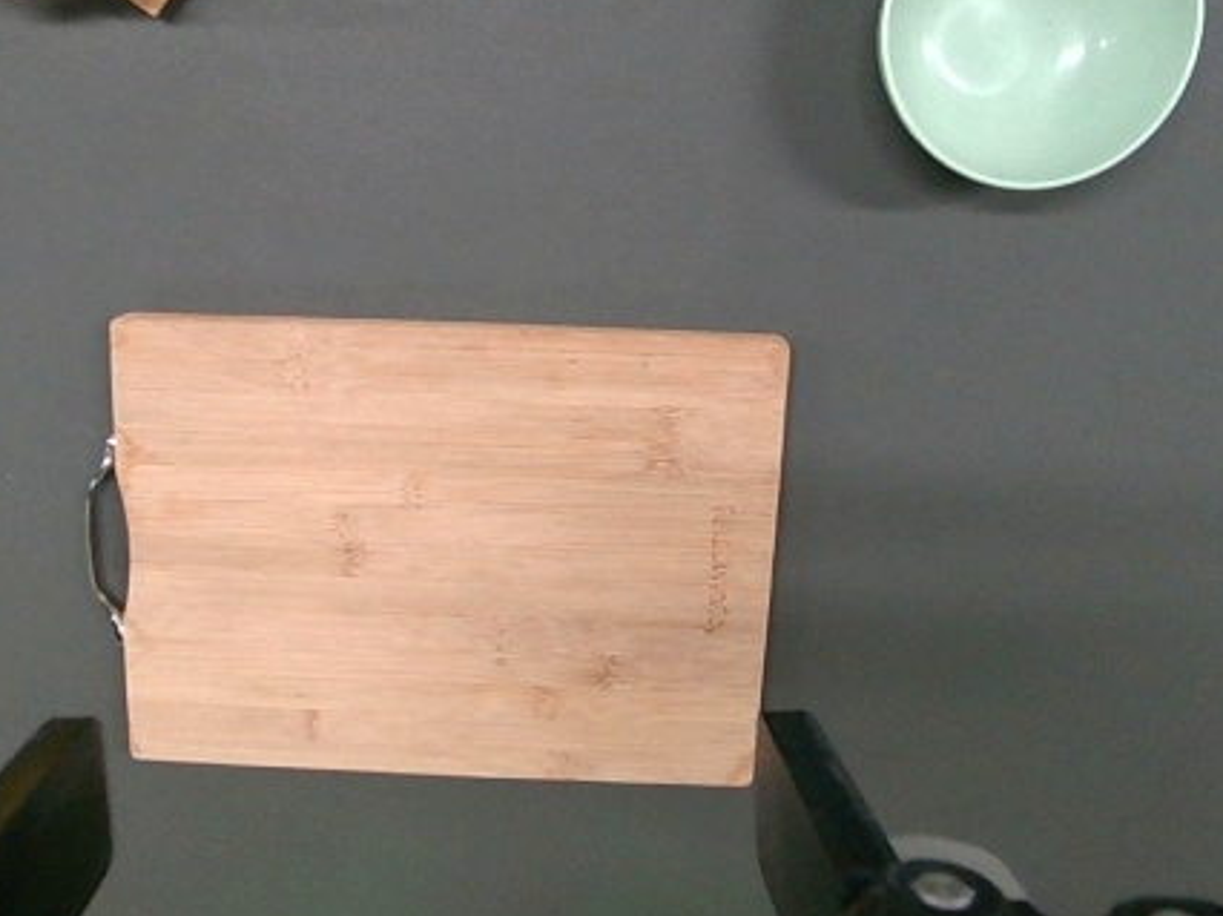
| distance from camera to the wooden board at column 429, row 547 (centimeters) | 56 |
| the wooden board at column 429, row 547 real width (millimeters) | 326 |
